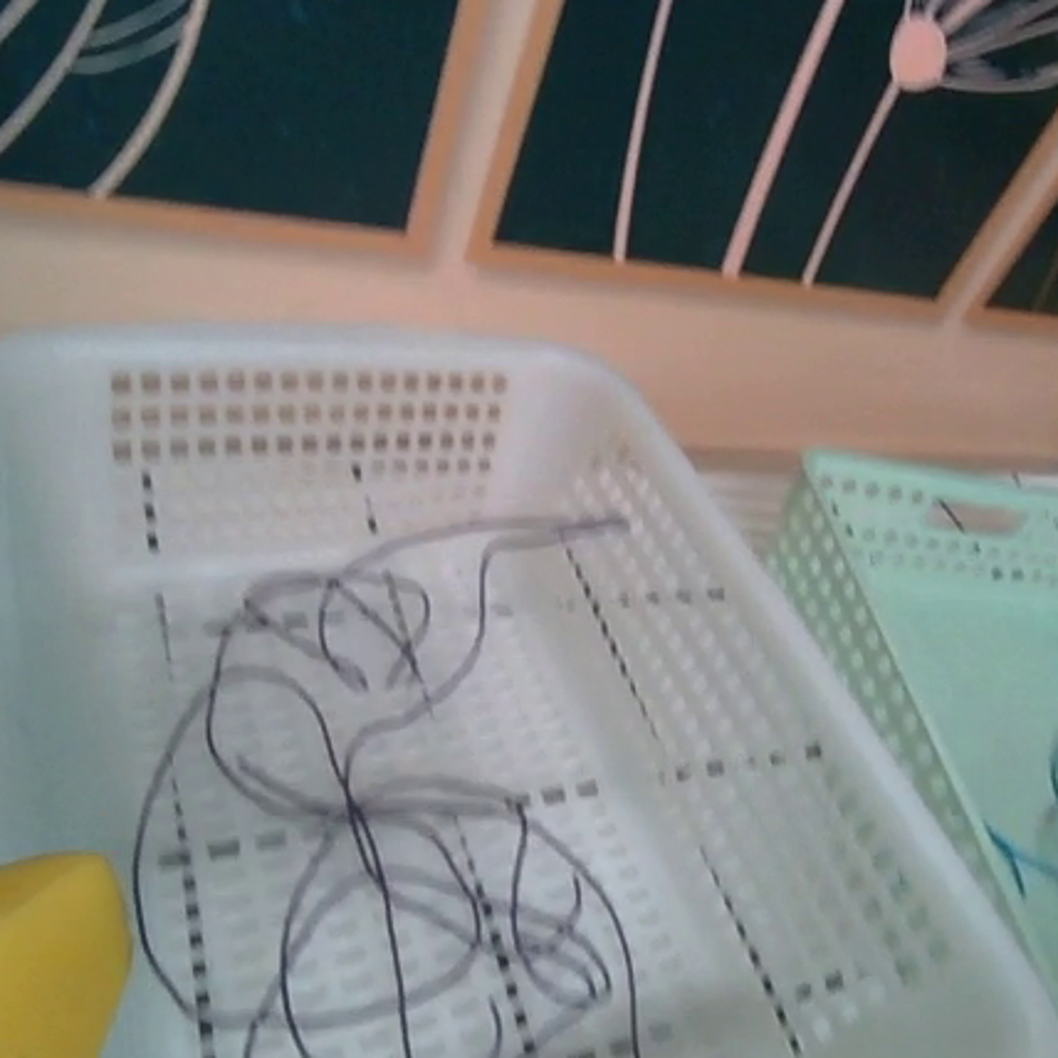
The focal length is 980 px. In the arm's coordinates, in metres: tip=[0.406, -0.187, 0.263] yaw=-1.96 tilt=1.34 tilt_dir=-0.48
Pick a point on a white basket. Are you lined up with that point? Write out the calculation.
White basket: pixel (25, 391)
Spot straight below the gripper: below the picture
Error right in the picture ≈ -0.155 m
Error up in the picture ≈ 0.237 m
Picture right, in the arm's axes = (cos(yaw), sin(yaw)) = (cos(-1.96), sin(-1.96)) = (-0.379, -0.925)
Picture up, in the arm's axes = (-sin(yaw), cos(yaw)) = (0.925, -0.379)
Move = error right · picture right + error up · picture up = -0.155 · (-0.379, -0.925) + 0.237 · (0.925, -0.379) = (0.278, 0.054) m
Target = tip + move = (0.406, -0.187) + (0.278, 0.054) = (0.684, -0.133) m
Length of the move = √(0.278² + 0.054²) = 0.283 m
Lined up (within 0.02 m)? 0.283 ≥ 0.02, so no
